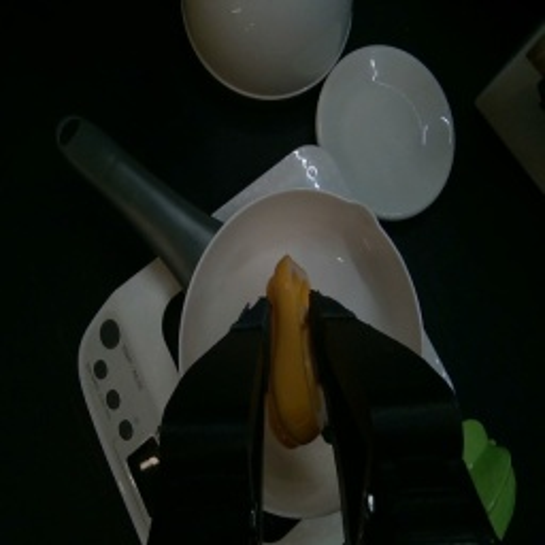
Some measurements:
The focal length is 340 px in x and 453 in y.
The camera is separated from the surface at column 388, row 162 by 225 mm.
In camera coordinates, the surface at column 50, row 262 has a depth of 211 mm.
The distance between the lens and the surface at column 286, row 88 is 228 mm.
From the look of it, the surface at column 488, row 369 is 213 mm from the camera.
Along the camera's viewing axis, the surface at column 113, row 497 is 192 mm out.
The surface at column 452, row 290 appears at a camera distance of 220 mm.
